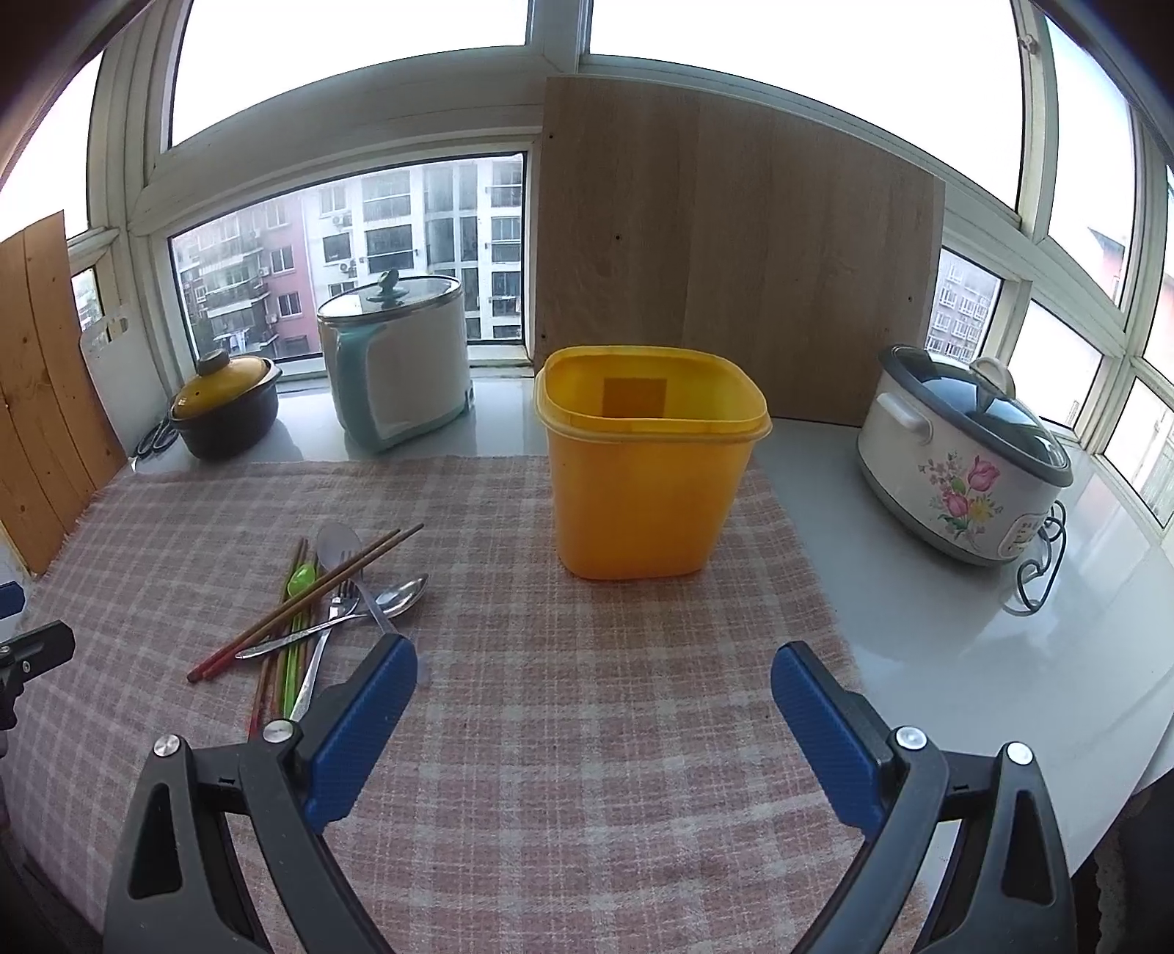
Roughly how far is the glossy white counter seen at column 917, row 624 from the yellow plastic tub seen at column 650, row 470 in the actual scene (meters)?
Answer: Roughly 0.29 m in a straight line.
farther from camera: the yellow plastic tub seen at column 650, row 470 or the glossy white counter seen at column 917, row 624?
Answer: Looks like the glossy white counter.
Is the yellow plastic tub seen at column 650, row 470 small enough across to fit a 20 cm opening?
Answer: Yes
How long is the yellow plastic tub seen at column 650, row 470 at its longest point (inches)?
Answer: Somewhere around 7 in.
